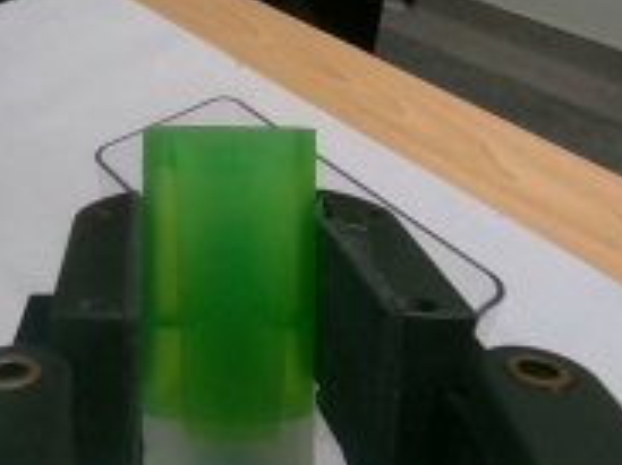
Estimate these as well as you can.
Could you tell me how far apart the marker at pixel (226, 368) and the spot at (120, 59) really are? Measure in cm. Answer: 43.3 cm
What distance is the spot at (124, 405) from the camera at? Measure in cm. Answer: 7.4 cm
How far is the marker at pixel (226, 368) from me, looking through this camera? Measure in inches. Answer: 3.7 in
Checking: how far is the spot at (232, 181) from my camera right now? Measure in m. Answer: 0.093 m
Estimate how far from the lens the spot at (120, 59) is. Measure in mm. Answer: 487 mm
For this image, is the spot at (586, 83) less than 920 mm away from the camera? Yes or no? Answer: no
